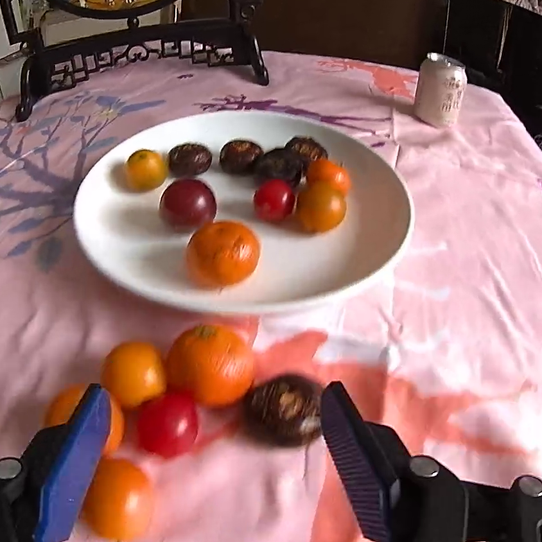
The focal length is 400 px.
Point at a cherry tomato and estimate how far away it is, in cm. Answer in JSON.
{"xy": [167, 421], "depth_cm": 17.7}
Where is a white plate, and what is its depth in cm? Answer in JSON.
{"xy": [304, 271], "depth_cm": 25.9}
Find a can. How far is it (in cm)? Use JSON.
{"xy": [442, 76], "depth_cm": 37.5}
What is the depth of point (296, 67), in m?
0.574
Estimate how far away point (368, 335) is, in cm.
22.5
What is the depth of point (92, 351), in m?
0.232
